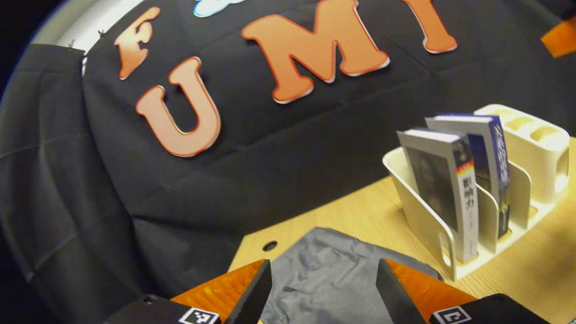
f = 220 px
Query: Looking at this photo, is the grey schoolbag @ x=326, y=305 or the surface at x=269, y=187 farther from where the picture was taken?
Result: The surface at x=269, y=187.
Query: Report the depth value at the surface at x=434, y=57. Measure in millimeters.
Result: Approximately 547 mm.
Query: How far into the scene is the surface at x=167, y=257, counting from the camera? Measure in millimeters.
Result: Approximately 778 mm.
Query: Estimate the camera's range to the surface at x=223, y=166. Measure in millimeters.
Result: Approximately 703 mm.
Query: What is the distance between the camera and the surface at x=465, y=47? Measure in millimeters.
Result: Approximately 511 mm.
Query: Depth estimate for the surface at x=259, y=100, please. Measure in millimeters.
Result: Approximately 623 mm.
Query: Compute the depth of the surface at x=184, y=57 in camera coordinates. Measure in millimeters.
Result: Approximately 585 mm.
